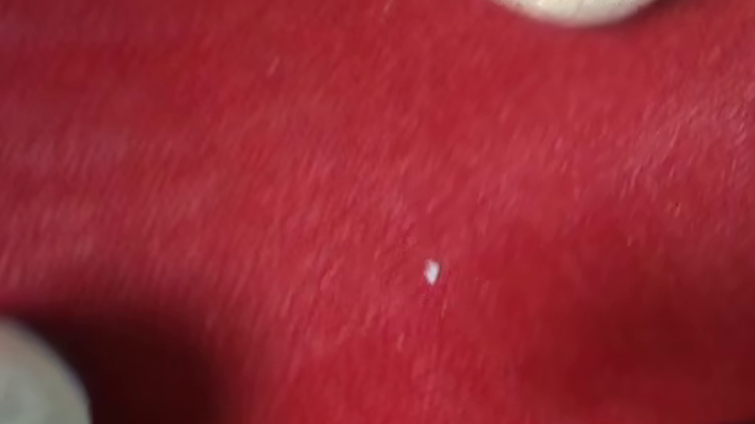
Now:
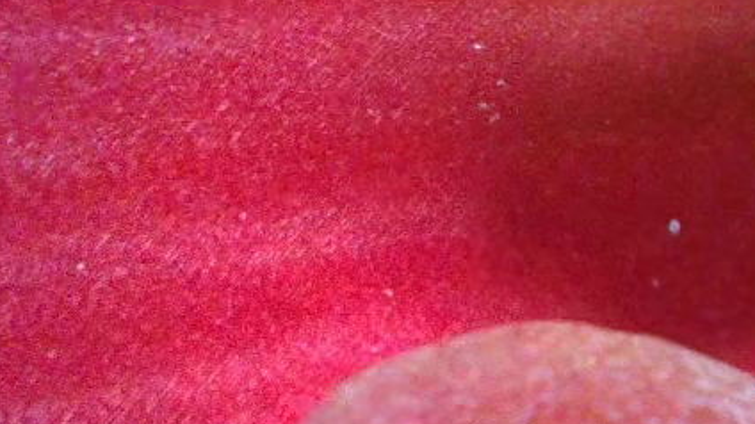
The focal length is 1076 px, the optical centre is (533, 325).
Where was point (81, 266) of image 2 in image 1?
out of view
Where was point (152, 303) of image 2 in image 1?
out of view
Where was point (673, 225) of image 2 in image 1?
out of view
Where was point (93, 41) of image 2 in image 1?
out of view
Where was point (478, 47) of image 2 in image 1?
out of view
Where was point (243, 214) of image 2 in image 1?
out of view
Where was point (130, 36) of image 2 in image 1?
out of view
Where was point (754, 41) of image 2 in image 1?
out of view
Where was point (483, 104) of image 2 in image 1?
out of view
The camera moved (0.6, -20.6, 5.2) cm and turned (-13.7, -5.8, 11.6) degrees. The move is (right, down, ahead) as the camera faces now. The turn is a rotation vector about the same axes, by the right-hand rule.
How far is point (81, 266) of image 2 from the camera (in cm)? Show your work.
Same point in image 1: out of view, so can't triangulate
Estimated depth ≈ 18.8 cm
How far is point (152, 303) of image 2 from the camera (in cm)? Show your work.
Same point in image 1: out of view, so can't triangulate
Estimated depth ≈ 19.2 cm
